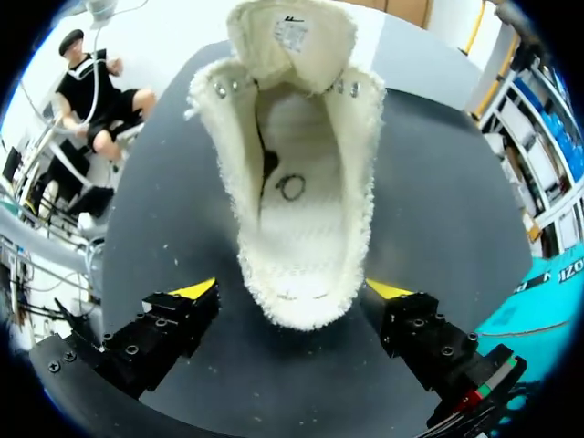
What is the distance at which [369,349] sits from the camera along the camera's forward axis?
11.1 cm

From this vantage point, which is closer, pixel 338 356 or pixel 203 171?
pixel 338 356

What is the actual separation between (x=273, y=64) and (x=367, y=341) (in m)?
0.220

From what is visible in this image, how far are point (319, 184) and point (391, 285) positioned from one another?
0.099 meters

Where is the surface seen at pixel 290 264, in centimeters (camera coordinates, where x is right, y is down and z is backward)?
(-0.1, 3.1, -12.4)

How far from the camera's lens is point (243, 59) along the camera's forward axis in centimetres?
9.5

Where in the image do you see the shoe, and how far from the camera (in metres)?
[297, 182], 0.151 metres

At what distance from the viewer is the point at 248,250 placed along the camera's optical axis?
9.1 cm

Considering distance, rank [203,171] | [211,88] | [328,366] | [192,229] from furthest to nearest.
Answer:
[203,171]
[192,229]
[328,366]
[211,88]

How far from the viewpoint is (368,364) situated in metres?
0.105

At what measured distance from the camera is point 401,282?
0.131 meters

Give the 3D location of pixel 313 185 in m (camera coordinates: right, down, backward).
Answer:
(0.017, -0.024, -0.150)

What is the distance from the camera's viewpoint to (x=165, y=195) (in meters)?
0.156

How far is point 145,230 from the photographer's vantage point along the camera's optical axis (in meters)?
0.142

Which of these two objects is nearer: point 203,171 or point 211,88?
point 211,88

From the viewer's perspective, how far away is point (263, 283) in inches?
3.41

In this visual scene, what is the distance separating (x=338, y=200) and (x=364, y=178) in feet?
0.183

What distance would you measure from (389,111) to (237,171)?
0.246 m
